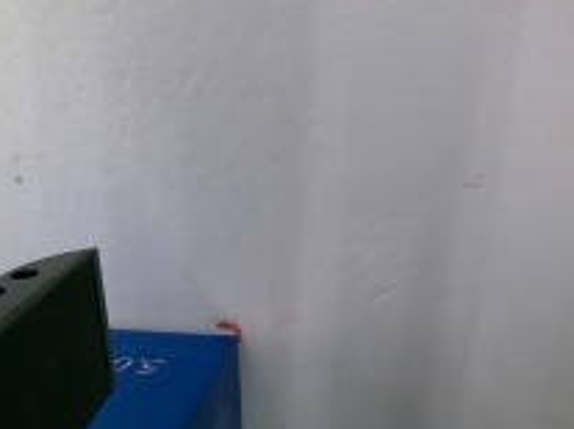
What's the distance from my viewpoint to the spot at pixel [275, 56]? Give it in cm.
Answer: Around 20.3cm.
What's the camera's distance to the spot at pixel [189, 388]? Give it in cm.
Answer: 18.8cm or so.
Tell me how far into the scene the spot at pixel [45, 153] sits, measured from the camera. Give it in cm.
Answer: About 22.3cm from the camera.
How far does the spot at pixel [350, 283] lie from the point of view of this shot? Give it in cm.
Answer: That's 21.6cm.
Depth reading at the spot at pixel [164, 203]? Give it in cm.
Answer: The spot at pixel [164, 203] sits about 22.0cm away.
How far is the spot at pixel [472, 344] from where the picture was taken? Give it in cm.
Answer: 21.3cm, roughly.
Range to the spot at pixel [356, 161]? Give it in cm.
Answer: The spot at pixel [356, 161] sits about 20.6cm away.
